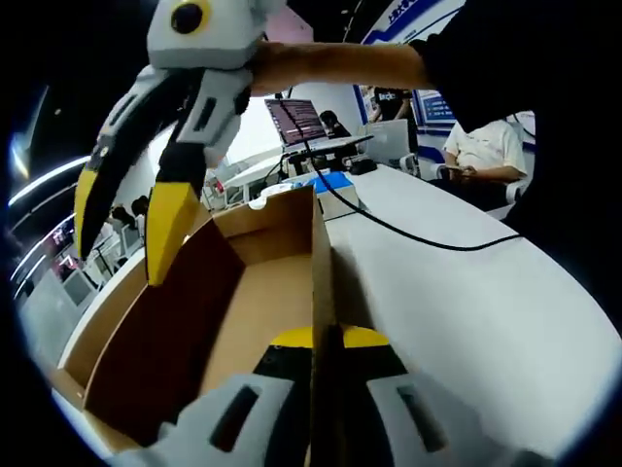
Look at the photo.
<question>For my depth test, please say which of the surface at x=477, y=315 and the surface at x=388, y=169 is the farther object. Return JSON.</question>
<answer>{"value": "surface at x=388, y=169"}</answer>
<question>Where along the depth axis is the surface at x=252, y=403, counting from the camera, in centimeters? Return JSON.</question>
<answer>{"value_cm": 5.0}</answer>
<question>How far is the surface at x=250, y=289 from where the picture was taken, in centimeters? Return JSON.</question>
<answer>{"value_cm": 25.0}</answer>
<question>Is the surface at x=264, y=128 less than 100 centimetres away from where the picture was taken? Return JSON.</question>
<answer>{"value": false}</answer>
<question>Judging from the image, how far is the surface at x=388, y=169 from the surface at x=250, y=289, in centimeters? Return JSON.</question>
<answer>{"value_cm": 54.5}</answer>
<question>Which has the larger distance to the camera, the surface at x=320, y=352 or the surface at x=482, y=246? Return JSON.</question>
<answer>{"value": "surface at x=482, y=246"}</answer>
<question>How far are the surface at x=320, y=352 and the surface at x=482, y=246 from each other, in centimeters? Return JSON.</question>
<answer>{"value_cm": 22.3}</answer>
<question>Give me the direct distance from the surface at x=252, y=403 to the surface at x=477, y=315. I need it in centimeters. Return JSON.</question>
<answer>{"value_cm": 17.8}</answer>
